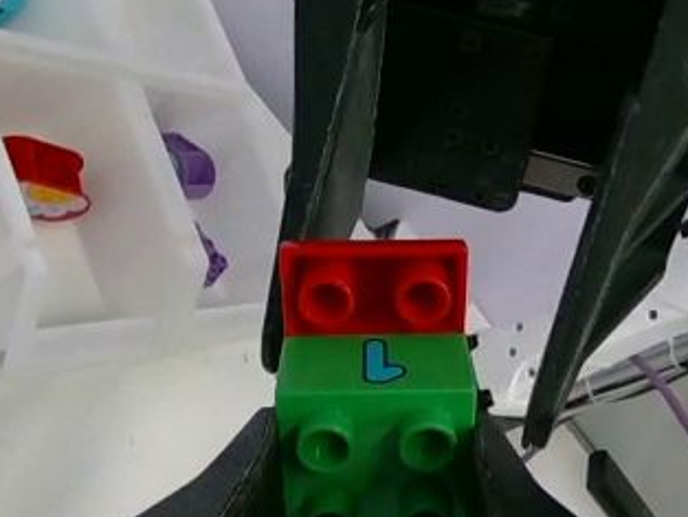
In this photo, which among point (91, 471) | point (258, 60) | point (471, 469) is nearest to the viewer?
point (471, 469)

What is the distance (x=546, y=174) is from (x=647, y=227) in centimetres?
3.5

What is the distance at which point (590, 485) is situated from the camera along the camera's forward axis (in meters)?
1.07

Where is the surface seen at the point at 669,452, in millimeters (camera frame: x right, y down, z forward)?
(442, 262, 1121)

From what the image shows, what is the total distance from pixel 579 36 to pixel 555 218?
743mm

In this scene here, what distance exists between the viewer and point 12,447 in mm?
487

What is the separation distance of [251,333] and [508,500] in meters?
0.56

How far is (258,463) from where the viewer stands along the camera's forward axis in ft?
0.41

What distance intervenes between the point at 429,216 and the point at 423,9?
29.40 inches

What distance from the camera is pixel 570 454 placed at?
3.513ft

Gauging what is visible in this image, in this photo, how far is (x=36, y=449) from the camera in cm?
49.6

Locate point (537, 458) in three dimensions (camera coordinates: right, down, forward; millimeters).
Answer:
(228, 236, 986)

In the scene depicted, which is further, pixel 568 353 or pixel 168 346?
pixel 168 346

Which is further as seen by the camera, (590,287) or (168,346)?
(168,346)

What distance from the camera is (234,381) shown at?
648 mm

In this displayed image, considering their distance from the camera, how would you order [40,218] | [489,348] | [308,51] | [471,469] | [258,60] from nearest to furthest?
[471,469]
[308,51]
[40,218]
[489,348]
[258,60]

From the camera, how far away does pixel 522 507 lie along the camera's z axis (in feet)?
0.33

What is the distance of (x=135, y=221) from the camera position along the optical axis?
565 millimetres

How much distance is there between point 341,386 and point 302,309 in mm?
19

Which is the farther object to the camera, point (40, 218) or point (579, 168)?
point (40, 218)

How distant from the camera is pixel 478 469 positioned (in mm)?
125

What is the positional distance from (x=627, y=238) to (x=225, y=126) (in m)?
0.53

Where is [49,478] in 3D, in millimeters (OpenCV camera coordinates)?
(-167, 126, 495)
